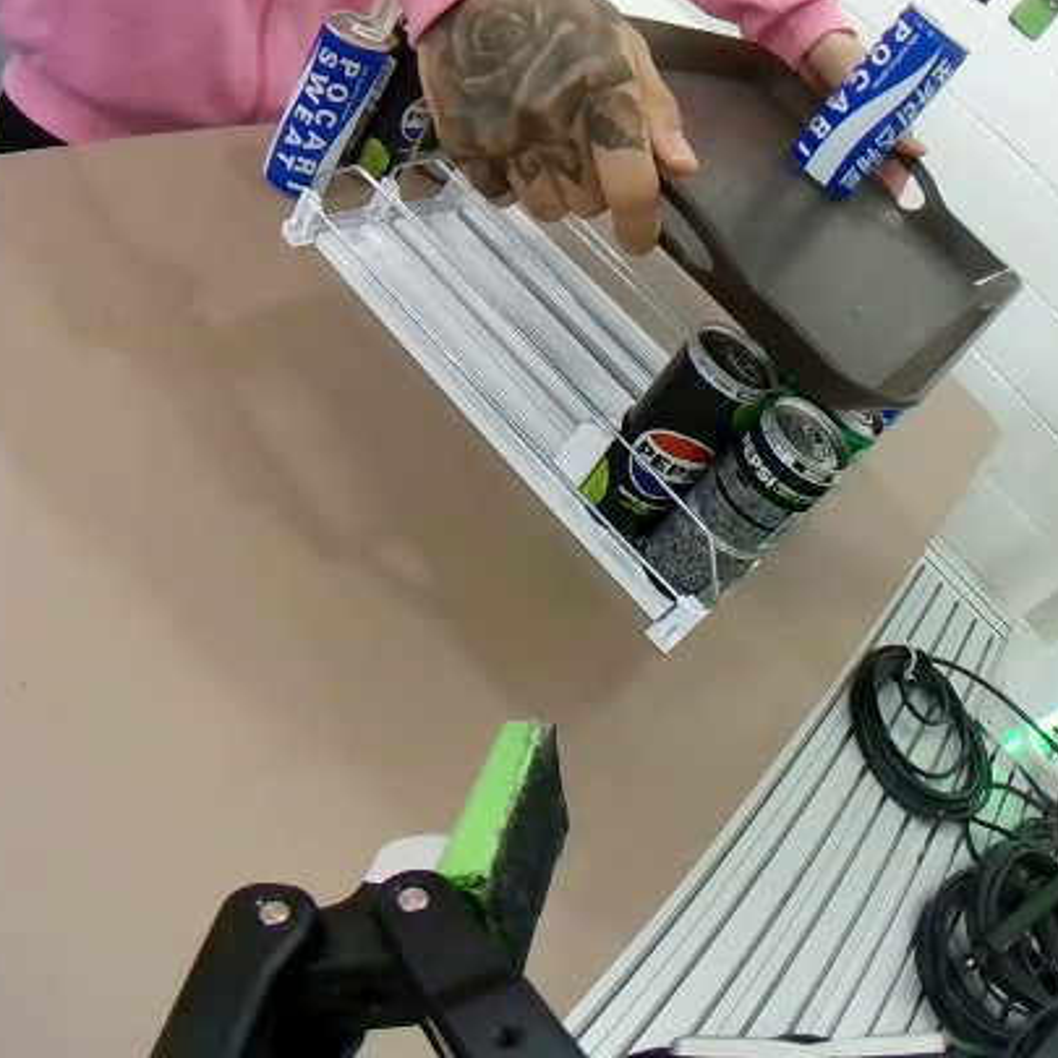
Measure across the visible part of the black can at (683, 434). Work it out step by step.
Actual size ≈ 5.2 cm
Edge pixels: (641, 397), (711, 459)
Apparent size = √((711 − 641)² + (459 − 397)²) = 94 px
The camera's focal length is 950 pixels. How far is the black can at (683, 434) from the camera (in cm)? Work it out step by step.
Depth = focal length × actual size ÷ apparent size = 950 × 5.2 ÷ 94 = 52.6 cm
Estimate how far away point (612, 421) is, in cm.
65.7
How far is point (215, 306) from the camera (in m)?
0.516
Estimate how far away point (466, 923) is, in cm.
9.2
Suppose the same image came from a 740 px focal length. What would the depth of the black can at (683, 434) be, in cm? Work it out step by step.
Depth = focal length × actual size ÷ apparent size = 740 × 5.2 ÷ 94 = 40.9 cm
